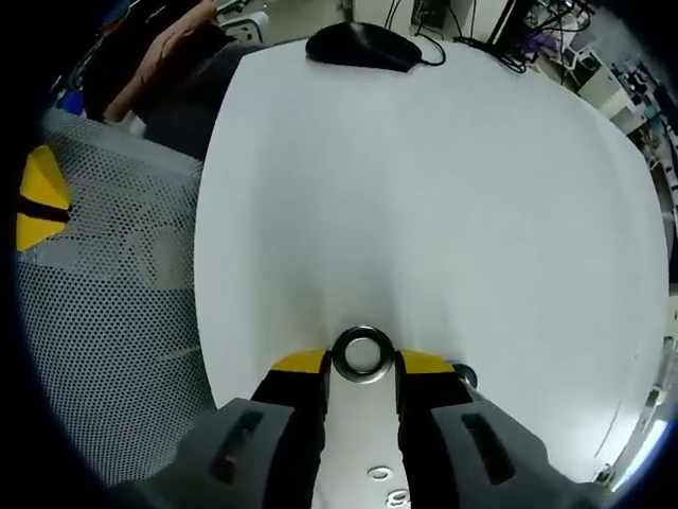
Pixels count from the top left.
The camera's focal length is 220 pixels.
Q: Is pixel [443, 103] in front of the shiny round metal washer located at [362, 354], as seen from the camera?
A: No.
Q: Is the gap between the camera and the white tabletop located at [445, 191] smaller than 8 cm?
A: No.
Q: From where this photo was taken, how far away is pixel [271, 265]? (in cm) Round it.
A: Close to 13 cm.
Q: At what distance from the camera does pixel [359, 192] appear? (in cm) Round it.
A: Roughly 14 cm from the viewpoint.
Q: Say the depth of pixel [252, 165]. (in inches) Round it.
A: I'd estimate 6 in.
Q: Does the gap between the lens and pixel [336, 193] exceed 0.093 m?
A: Yes.
